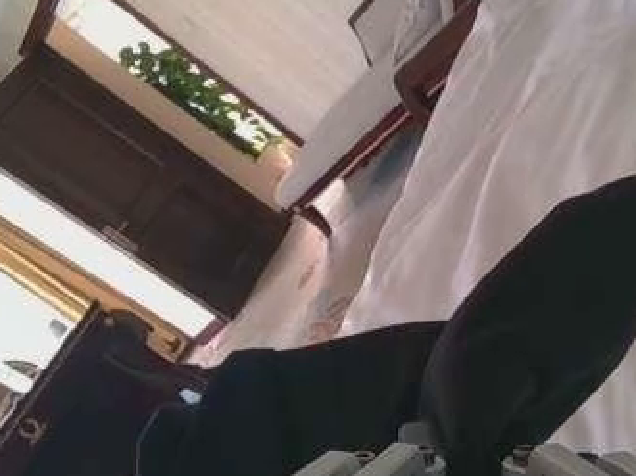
I'd like the distance from the camera to the spot at column 171, row 200. No need to be exact. Reply in plain English.
About 5.1 metres from the camera.
What depth would a depth sensor at the camera report for the spot at column 79, row 81? No need to be exact. Reply in plain English.
Depth: 5.1 metres.
I'd like the distance from the camera to the spot at column 494, row 346. No need to be exact. Reply in plain English.
It's about 0.2 metres away.
How far is the spot at column 513, row 219 to the spot at column 171, row 200? No need to be exact. Reply in plain English.
The distance is about 4.6 metres.
How much extra distance from the camera does the spot at column 362, row 83 have compared with the spot at column 467, row 392? No need to be exact. Reply in plain English.
I'd say 3.7 metres.
